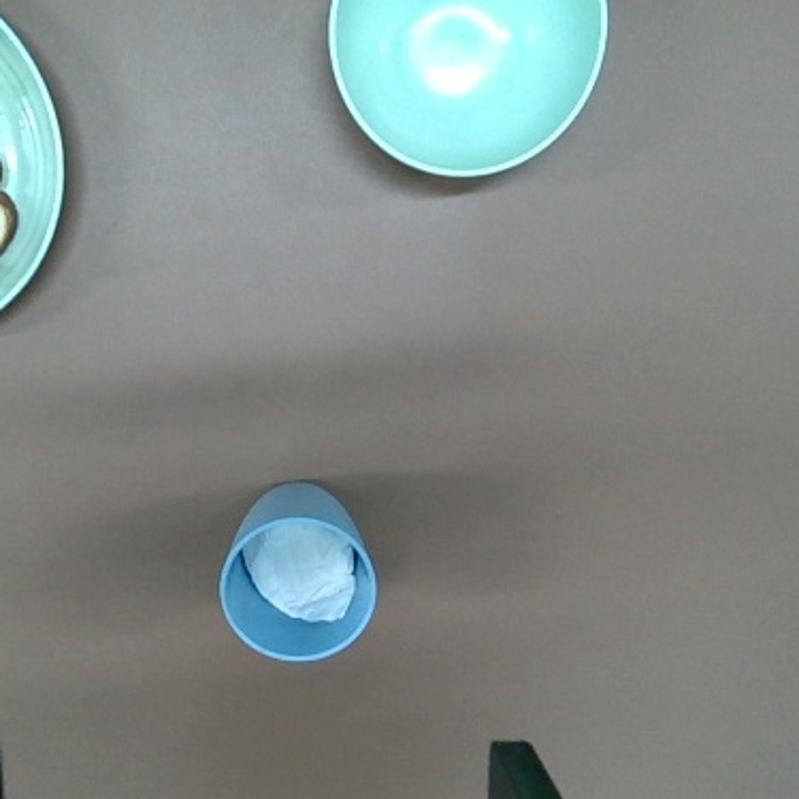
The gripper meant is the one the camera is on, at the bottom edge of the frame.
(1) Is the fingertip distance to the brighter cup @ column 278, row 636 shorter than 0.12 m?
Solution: no
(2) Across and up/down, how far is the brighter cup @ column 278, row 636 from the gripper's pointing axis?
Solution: left 0.002 m, down 0.064 m
